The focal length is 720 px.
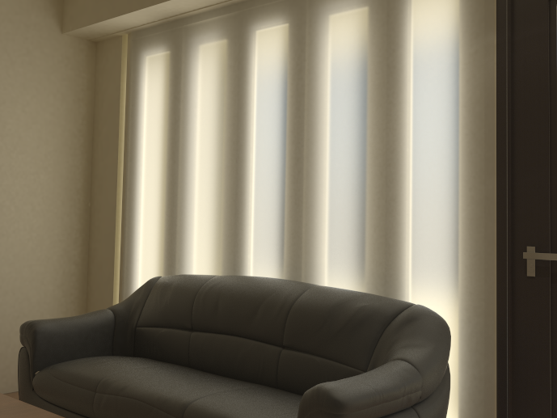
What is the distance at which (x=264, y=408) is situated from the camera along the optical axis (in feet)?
9.84

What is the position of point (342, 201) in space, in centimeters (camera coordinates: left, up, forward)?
(-34, 4, 383)

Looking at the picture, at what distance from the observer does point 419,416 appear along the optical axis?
293cm

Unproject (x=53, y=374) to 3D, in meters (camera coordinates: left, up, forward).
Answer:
(1.18, -0.87, 3.80)

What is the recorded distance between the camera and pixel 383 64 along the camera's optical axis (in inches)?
144

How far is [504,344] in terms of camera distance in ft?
10.6

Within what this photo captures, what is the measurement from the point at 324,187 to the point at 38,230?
2.38 m

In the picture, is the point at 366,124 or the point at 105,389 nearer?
the point at 105,389

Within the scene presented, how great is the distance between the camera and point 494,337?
3.25m

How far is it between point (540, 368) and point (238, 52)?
8.19ft

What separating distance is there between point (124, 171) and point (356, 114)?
211cm

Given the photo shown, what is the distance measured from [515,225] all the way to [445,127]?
0.56m

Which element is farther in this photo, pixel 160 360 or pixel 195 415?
pixel 160 360

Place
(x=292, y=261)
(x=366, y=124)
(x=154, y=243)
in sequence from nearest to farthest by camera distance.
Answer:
1. (x=366, y=124)
2. (x=292, y=261)
3. (x=154, y=243)

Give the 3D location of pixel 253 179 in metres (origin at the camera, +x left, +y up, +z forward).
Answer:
(0.15, 0.18, 4.29)

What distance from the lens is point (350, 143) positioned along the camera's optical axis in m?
3.80

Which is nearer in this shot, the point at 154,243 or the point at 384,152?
the point at 384,152

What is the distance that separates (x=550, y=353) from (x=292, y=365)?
1.15m

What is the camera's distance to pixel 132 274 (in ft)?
16.7

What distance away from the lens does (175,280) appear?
429 centimetres

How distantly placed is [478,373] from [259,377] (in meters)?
1.05

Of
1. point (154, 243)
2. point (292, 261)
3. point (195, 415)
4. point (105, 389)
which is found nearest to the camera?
point (195, 415)

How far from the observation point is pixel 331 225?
3.87 m
